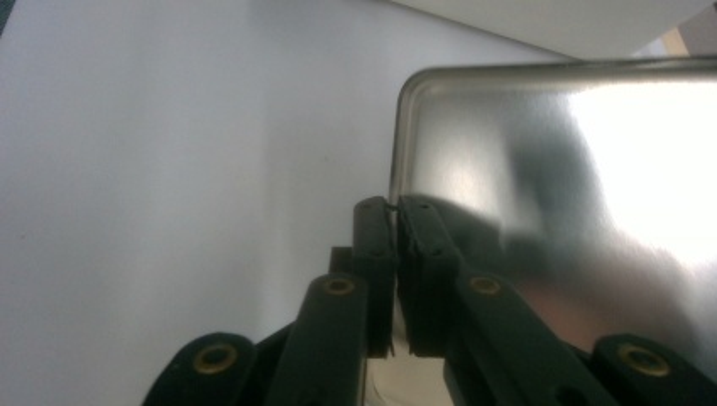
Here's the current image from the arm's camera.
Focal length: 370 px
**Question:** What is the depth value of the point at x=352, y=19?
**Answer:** 233 millimetres

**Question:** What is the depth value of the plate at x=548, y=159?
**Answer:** 102 millimetres

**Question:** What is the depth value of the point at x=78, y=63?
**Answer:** 165 millimetres

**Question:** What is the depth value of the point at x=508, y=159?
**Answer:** 105 millimetres

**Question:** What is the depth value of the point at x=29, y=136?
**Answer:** 149 millimetres

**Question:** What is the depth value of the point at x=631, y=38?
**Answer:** 276 millimetres

